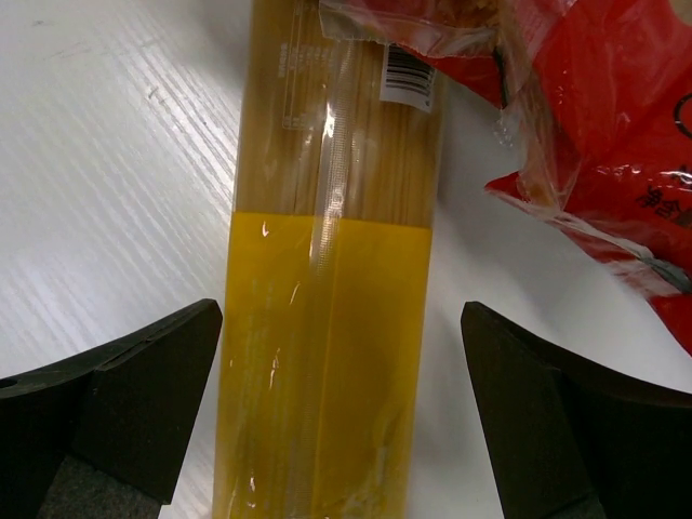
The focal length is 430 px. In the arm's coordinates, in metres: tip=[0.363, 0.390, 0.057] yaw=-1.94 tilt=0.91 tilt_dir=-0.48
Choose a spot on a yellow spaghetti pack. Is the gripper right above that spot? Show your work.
Yellow spaghetti pack: at (342, 123)
Where the gripper would land: (336, 308)
Error right in the image ≈ 0.001 m
Error up in the image ≈ 0.069 m
Image right, in the arm's axes = (cos(yaw), sin(yaw)) = (cos(-1.94), sin(-1.94)) = (-0.361, -0.933)
Image up, in the arm's axes = (-sin(yaw), cos(yaw)) = (0.933, -0.361)
Move = error right × image right + error up × image up = 0.001 × (-0.361, -0.933) + 0.069 × (0.933, -0.361) = (0.064, -0.026) m
Goal = tip + move = (0.363, 0.390) + (0.064, -0.026) = (0.427, 0.364) m
Length of the move = √(0.064² + (-0.026)²) = 0.069 m
Lined up (within 0.02 m)? 0.069 ≥ 0.02, so no
